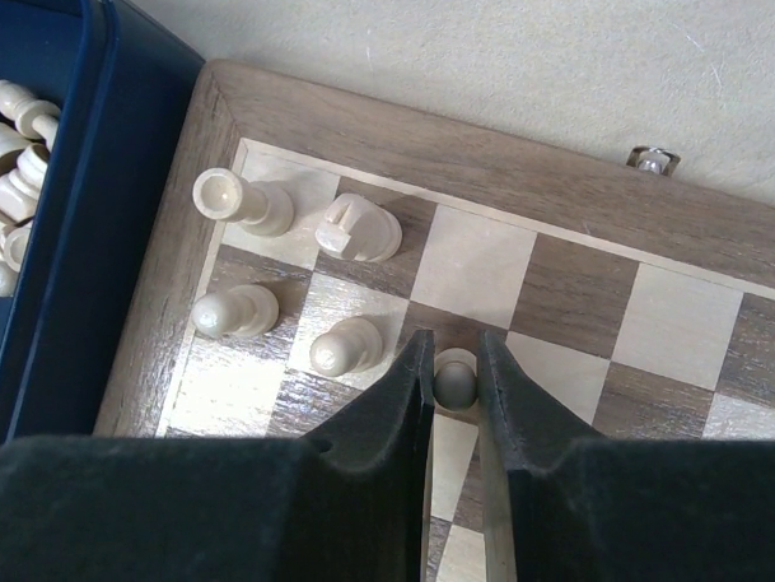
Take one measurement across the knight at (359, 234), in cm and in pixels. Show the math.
Physical span ≈ 1.5 cm
Edges: (346, 259), (375, 205)
Span in pixels = √((375 - 346)² + (259 - 205)²) = 61 px
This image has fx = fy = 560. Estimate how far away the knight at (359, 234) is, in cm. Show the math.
Depth = focal length × physical span / span in pixels = 560 × 1.5 / 61 = 13.8 cm
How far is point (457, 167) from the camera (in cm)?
16.3
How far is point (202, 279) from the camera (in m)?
0.169
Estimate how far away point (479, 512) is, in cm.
16.2
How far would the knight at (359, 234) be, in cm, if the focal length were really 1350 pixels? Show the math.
Depth = focal length × physical span / span in pixels = 1350 × 1.5 / 61 = 33.2 cm
